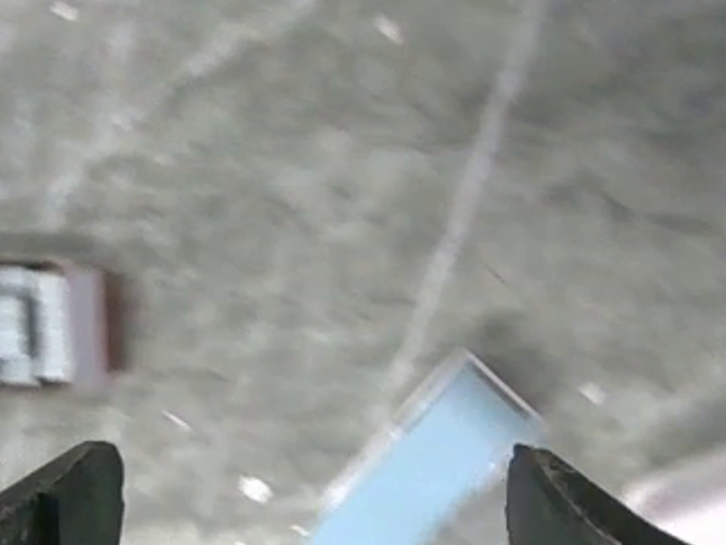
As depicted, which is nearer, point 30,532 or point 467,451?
point 30,532

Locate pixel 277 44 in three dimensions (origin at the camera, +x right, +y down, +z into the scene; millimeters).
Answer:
(-23, -61, 269)

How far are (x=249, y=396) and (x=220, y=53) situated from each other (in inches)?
3.75

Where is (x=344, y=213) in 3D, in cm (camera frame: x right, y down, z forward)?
(-0.5, -1.5, 26.8)

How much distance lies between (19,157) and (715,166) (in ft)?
0.632

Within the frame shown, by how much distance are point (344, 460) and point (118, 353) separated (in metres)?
0.074

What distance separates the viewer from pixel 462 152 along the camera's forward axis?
0.854 ft

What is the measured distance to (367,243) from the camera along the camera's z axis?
0.877 ft

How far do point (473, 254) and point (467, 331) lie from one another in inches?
0.81

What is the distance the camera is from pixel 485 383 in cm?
24.1

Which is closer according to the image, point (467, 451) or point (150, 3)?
point (467, 451)

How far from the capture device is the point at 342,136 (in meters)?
0.267

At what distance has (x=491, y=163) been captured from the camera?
0.259 meters

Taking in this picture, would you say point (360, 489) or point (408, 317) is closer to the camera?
point (360, 489)

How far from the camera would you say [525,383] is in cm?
26.0

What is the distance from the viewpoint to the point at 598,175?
0.253 metres

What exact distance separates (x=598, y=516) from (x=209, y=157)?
0.191 metres

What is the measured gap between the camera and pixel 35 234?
289mm

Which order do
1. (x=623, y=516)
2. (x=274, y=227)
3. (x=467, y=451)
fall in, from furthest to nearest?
(x=274, y=227), (x=467, y=451), (x=623, y=516)

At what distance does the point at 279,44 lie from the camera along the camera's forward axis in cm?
26.9

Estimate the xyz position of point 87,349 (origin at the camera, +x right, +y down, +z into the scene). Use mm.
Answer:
(-79, 22, 278)

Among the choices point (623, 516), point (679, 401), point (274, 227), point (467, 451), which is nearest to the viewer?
point (623, 516)
